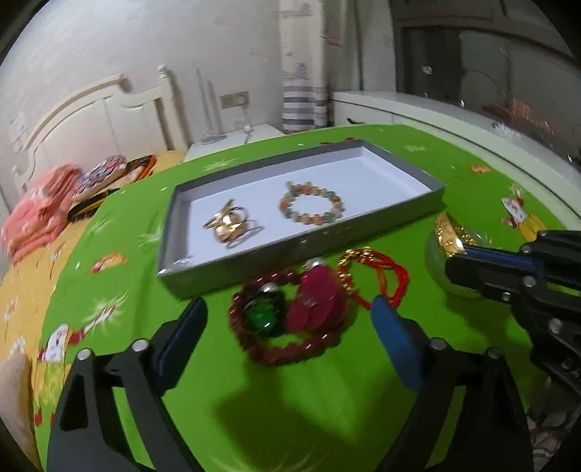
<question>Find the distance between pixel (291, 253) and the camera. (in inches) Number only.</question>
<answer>7.0</answer>
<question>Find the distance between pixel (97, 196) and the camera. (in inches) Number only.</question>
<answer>29.5</answer>
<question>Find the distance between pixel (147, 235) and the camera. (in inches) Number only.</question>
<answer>9.9</answer>
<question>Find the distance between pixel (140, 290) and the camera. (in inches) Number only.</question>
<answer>7.2</answer>
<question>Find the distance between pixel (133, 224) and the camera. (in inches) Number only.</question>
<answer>11.1</answer>
